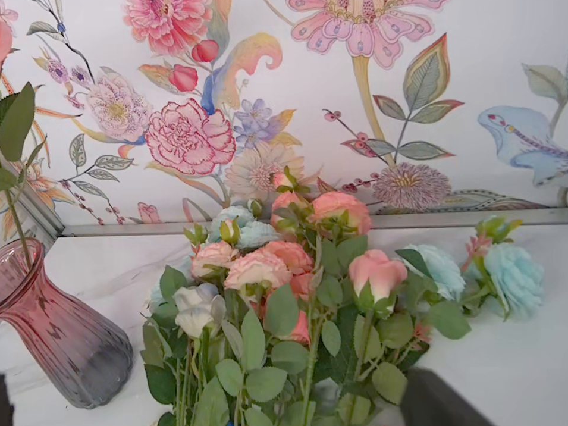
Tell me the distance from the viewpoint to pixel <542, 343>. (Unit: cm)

Roughly 43.4 cm.

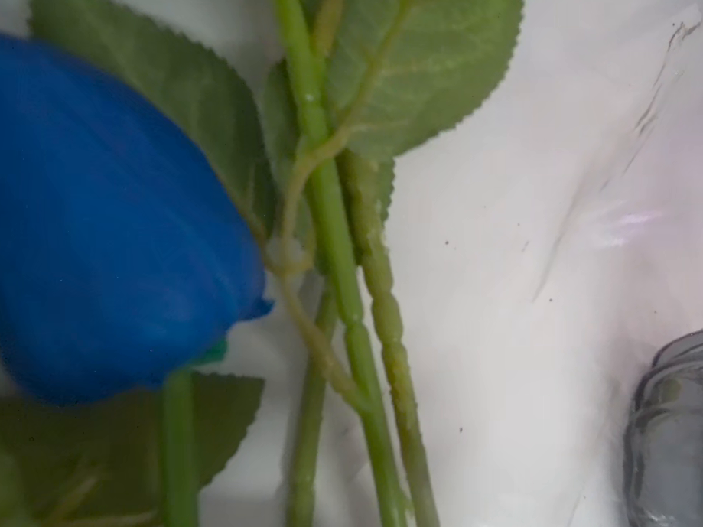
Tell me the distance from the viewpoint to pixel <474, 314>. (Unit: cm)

Roughly 13.3 cm.

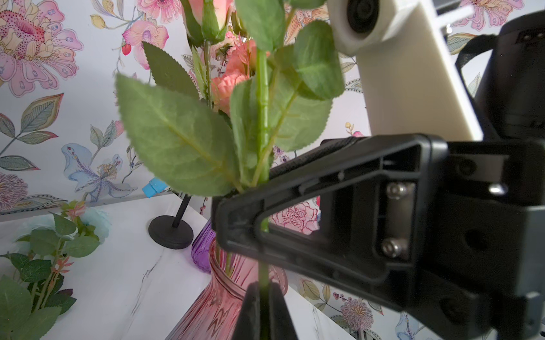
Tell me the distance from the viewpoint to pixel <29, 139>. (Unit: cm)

Roughly 36.3 cm.

